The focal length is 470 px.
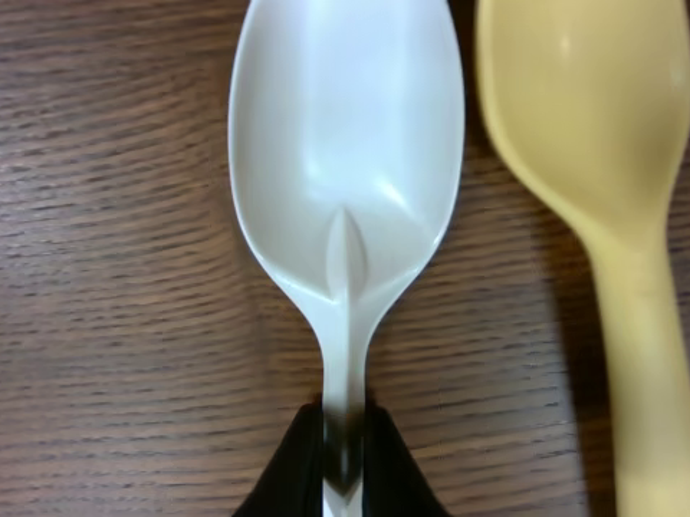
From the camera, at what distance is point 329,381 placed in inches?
3.57

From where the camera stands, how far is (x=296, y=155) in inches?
3.22

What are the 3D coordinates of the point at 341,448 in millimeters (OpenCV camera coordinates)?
(-1, 37, 91)

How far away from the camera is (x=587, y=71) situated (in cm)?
7.3

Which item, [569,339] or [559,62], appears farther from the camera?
[569,339]

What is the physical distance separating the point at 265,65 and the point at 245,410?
67 millimetres

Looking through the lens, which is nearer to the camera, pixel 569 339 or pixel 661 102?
pixel 661 102

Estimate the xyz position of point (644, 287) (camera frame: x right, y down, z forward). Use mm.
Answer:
(51, 5, 79)

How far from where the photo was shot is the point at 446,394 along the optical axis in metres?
0.096

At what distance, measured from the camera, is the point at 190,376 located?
95 mm

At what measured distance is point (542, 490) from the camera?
102mm

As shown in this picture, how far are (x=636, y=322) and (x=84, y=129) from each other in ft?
0.340

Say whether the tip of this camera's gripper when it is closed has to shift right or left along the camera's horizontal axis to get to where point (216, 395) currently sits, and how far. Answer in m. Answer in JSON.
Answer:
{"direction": "left", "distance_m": 0.026}

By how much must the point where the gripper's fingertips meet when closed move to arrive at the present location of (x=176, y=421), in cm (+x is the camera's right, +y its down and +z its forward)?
(-3.5, 0.0, 0.2)

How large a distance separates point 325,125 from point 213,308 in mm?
41

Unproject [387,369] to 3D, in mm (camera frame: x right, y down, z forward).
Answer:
(9, 23, 95)

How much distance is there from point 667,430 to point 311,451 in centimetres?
6.5

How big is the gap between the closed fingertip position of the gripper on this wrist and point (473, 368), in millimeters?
30

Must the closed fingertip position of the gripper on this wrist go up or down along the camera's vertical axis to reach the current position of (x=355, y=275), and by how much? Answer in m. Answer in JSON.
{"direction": "up", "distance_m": 0.032}

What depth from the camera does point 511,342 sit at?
0.307 ft

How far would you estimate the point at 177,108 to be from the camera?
0.271 ft

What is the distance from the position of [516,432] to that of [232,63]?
0.092 metres

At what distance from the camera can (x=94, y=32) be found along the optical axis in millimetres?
79

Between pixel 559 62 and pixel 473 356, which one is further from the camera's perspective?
pixel 473 356

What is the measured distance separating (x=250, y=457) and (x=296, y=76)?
0.077 m
